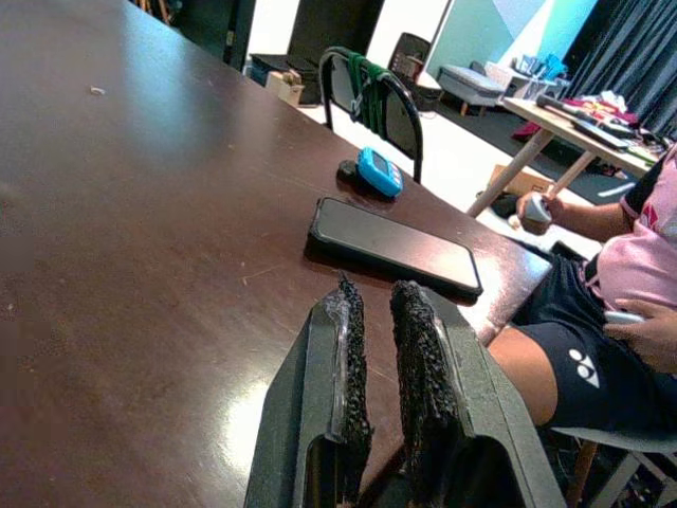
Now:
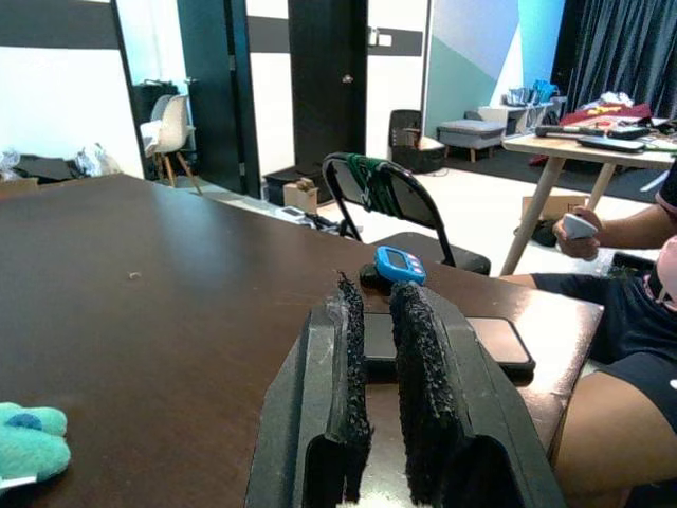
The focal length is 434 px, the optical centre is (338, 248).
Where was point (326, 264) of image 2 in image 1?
[306, 147]
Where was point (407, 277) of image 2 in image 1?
[385, 183]
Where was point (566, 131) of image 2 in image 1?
[564, 109]
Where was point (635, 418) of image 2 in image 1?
[529, 370]
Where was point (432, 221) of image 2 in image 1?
[413, 151]
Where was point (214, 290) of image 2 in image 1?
[184, 133]
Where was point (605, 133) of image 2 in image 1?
[597, 124]
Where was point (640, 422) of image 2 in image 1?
[533, 376]
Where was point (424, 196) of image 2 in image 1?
[415, 123]
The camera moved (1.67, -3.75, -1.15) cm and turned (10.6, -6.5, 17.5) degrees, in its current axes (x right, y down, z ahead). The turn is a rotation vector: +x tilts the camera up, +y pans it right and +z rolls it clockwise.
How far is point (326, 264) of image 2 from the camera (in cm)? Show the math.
In image 1: (306, 147)
Lens distortion: small
Without the rotation = (306, 147) rotated by (-10.6, 6.5, -17.5) degrees = (339, 235)
Shift in y = 235 - 264 = -29 px
Pixels from centre = 235 - 248 = -13 px
Depth = (focal length · move down - pixels from centre · move ahead) / shift = (434 · (-3.75) - (-13) · (-1.15)) / (-29) = (-1627.5 - 14.95) / (-29) = -1642.45 / (-29) = 56.6 cm
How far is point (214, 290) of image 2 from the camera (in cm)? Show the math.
In image 1: (184, 133)
Lens distortion: small
Without the rotation = (184, 133) rotated by (-10.6, 6.5, -17.5) degrees = (226, 258)
Shift in y = 258 - 290 = -32 px
Pixels from centre = 258 - 248 = 10 px
Depth = (focal length · move down - pixels from centre · move ahead) / shift = (434 · (-3.75) - 10 · (-1.15)) / (-32) = (-1627.5 - (-11.5)) / (-32) = -1616 / (-32) = 50.5 cm
